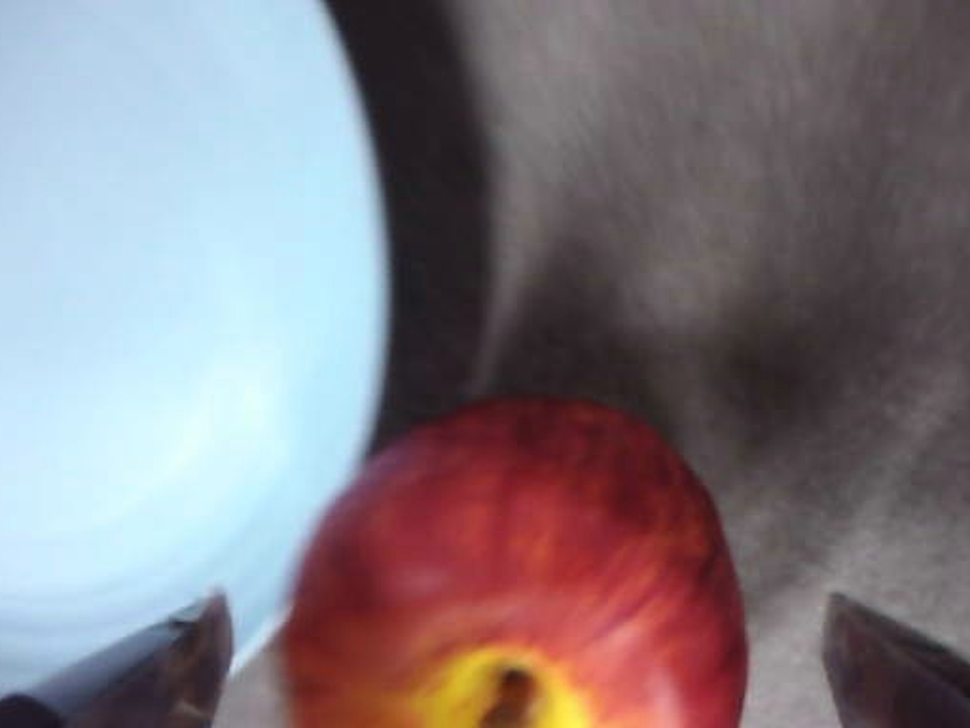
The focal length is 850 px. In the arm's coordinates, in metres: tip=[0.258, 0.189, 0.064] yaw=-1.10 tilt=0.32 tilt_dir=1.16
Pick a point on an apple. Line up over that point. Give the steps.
Apple: at (514, 655)
Going straight down, the gripper lands at: (539, 657)
Error right in the image ≈ 0.000 m
Error up in the image ≈ 0.007 m
Image right, in the arm's axes = (cos(yaw), sin(yaw)) = (cos(-1.10), sin(-1.10)) = (0.454, -0.891)
Image up, in the arm's axes = (-sin(yaw), cos(yaw)) = (0.891, 0.454)
Move = error right × image right + error up × image up = 0.000 × (0.454, -0.891) + 0.007 × (0.891, 0.454) = (0.006, 0.003) m
Target = tip + move = (0.258, 0.189) + (0.006, 0.003) = (0.264, 0.192) m
Distance to move = √(0.006² + 0.003²) = 0.007 m
Lined up before the move (within 0.02 m)? 0.007 < 0.02, so yes
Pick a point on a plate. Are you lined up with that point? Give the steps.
Plate: at (152, 247)
Going straight down, the gripper lands at: (539, 657)
Error right in the image ≈ -0.086 m
Error up in the image ≈ 0.063 m
Image right, in the arm's axes = (cos(yaw), sin(yaw)) = (cos(-1.10), sin(-1.10)) = (0.454, -0.891)
Image up, in the arm's axes = (-sin(yaw), cos(yaw)) = (0.891, 0.454)
Move = error right × image right + error up × image up = -0.086 × (0.454, -0.891) + 0.063 × (0.891, 0.454) = (0.017, 0.105) m
Target = tip + move = (0.258, 0.189) + (0.017, 0.105) = (0.275, 0.294) m
Distance to move = √(0.017² + 0.105²) = 0.106 m
Lined up (within 0.02 m)? 0.106 ≥ 0.02, so no
